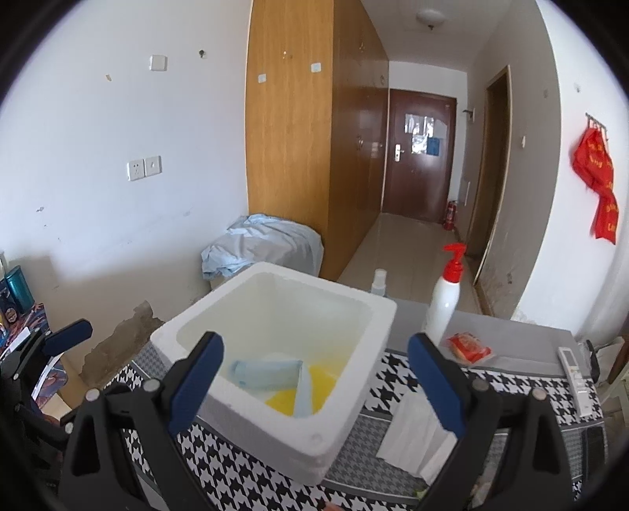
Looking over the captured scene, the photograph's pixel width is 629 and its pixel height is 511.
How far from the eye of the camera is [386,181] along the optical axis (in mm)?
3471

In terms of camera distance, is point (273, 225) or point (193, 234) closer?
point (193, 234)

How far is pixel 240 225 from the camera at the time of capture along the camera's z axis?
149.4 cm

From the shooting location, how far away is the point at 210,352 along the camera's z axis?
0.309ft

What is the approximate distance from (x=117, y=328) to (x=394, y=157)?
3.781 metres

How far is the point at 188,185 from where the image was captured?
1.079 meters

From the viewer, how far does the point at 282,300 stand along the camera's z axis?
0.290 meters

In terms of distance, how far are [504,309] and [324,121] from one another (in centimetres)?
160.4

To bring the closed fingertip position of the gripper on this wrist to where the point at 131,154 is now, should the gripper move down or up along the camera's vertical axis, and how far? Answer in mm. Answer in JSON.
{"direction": "up", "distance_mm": 517}

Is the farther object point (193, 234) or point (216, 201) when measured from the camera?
point (216, 201)

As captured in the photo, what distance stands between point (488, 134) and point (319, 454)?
2.840m

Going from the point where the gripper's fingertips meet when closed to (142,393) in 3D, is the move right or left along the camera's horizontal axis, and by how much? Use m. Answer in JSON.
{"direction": "left", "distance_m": 0.060}

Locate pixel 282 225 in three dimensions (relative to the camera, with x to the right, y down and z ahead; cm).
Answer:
(-20.4, -25.8, 145.9)

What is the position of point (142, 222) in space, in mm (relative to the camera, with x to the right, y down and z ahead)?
(-787, -203, 875)

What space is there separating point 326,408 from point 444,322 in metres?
0.247

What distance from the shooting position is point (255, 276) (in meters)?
0.278

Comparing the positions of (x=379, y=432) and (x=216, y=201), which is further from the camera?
(x=216, y=201)

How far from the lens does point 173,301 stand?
1.143 metres

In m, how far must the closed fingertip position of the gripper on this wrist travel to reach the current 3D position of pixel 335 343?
0.159

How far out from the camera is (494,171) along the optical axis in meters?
1.860

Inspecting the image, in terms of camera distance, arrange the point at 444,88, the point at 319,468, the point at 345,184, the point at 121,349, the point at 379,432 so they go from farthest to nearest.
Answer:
the point at 444,88
the point at 345,184
the point at 121,349
the point at 379,432
the point at 319,468

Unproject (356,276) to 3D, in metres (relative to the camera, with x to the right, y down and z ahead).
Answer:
(0.348, 0.077, 2.023)

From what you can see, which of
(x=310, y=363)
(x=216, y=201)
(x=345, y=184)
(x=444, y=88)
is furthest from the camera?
(x=444, y=88)

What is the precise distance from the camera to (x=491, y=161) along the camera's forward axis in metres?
1.839

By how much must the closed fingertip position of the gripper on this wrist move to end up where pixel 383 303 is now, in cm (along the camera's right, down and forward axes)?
(6.7, 0.0, 10.6)

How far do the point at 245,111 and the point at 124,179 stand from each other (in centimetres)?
90.7

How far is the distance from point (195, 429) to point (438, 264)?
8.087ft
